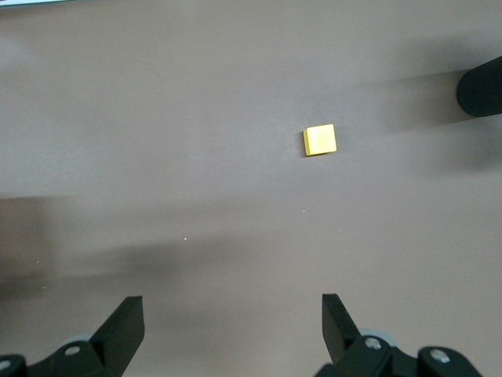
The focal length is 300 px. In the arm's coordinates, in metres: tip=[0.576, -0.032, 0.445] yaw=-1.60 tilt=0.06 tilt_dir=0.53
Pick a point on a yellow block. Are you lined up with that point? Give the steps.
Yellow block: pixel (319, 137)
Going straight down, the gripper lands at: (252, 205)
Offset right in the picture ~ 0.124 m
Offset up in the picture ~ 0.127 m
Picture right, in the arm's axes = (cos(yaw), sin(yaw)) = (cos(-1.60), sin(-1.60)) = (-0.029, -1.000)
Picture up, in the arm's axes = (-sin(yaw), cos(yaw)) = (1.000, -0.029)
Move = offset right * picture right + offset up * picture up = 0.124 * (-0.029, -1.000) + 0.127 * (1.000, -0.029) = (0.123, -0.128) m
Target = tip + move = (0.576, -0.032) + (0.123, -0.128) = (0.699, -0.160) m
Distance to move = sqrt(0.123**2 + (-0.128)**2) = 0.178 m
Lined up (within 0.02 m)? 0.178 >= 0.02, so no
